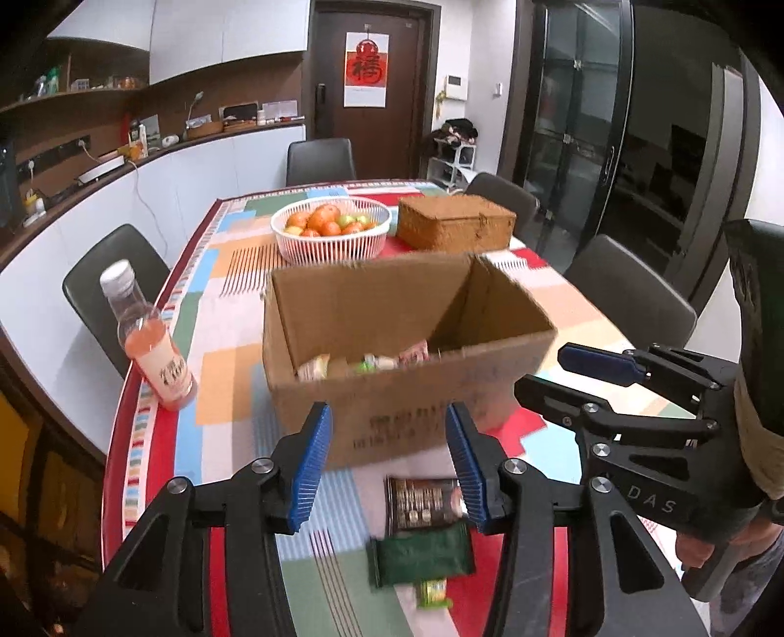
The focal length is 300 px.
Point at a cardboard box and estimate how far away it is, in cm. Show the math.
Pixel: (491, 332)
Edges: (398, 257), (421, 449)
Size in the image = sqrt((421 - 398)^2 + (449 - 257)^2) = 193 px
True size: about 19.8 cm
Depth = focal length * true size / size in the image = 300 * 19.8 / 193 = 30.8 cm
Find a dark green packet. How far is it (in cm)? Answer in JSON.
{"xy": [439, 553], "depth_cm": 20.3}
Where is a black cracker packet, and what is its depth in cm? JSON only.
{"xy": [417, 502], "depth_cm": 24.7}
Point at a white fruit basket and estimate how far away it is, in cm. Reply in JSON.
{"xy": [300, 251], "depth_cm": 53.2}
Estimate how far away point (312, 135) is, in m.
1.837
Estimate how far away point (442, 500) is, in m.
0.249
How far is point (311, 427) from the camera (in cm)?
10.2
